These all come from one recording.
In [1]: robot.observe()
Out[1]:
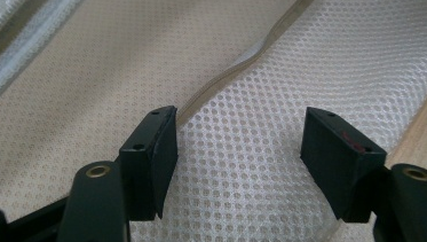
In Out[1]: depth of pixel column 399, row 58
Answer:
About 12.6 cm.
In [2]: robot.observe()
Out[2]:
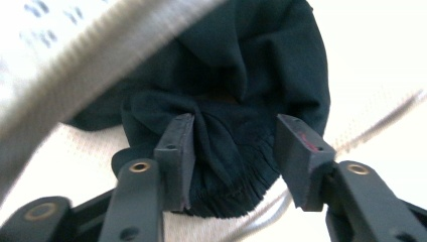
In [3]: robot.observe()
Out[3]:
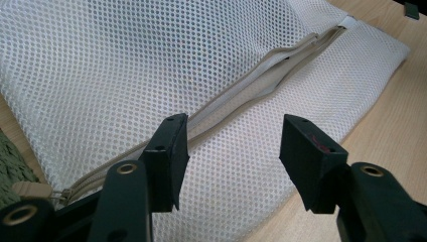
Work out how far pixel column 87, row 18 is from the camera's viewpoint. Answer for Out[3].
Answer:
Its depth is about 18.3 cm.
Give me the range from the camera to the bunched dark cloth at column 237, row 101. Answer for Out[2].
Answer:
It's 12.4 cm away.
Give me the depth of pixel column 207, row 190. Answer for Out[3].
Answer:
That's 14.8 cm.
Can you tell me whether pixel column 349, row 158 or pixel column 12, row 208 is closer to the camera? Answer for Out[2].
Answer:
It looks like pixel column 12, row 208 is nearer.
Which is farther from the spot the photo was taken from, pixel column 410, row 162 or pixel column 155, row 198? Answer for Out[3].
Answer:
That's pixel column 410, row 162.
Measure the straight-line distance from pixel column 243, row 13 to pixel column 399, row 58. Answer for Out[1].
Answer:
About 8.8 cm, straight-line.
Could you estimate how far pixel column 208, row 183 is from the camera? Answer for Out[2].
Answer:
9.9 cm from the camera.
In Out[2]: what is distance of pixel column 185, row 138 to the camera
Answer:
8.1 cm, roughly.
